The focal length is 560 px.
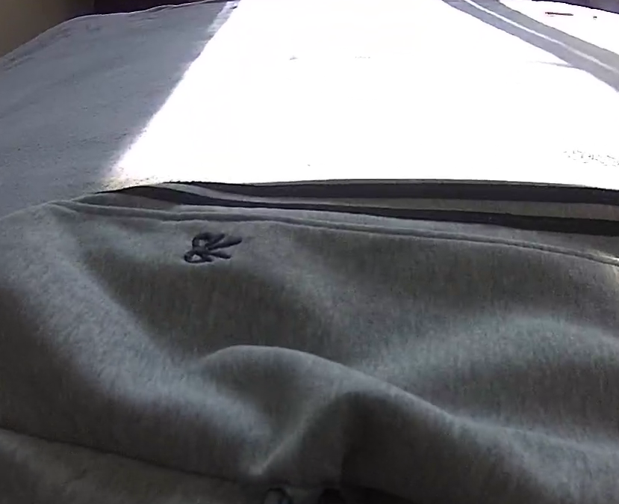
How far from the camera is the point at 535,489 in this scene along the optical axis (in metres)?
0.12

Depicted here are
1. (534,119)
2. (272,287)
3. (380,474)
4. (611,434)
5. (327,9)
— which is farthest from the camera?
(327,9)

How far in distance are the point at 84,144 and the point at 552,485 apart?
1.641 feet

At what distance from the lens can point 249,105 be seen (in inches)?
20.97

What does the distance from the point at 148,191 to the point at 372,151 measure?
172mm

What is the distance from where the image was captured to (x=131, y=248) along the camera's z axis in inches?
10.41

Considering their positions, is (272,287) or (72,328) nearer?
(72,328)

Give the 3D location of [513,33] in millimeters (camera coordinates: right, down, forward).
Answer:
(326, -370, 821)

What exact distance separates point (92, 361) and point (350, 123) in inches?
12.64

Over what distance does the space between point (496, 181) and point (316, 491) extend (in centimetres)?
21.6

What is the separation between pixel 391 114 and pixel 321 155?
105mm

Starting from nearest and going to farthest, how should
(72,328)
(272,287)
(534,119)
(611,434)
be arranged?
1. (611,434)
2. (72,328)
3. (272,287)
4. (534,119)

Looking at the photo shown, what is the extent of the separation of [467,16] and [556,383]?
3.099ft

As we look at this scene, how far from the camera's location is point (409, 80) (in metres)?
0.56

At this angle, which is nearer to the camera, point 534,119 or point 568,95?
point 534,119

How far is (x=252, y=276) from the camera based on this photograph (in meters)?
0.24

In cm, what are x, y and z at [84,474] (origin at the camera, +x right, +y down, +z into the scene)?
(-7.5, 7.0, 16.2)

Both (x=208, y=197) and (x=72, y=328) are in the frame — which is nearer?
(x=72, y=328)

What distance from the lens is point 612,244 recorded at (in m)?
0.26

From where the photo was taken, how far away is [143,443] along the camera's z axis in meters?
0.17

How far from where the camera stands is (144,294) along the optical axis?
24.5cm

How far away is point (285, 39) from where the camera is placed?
832 millimetres

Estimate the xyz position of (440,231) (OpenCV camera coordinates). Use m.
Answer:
(0.065, -0.011, 0.271)
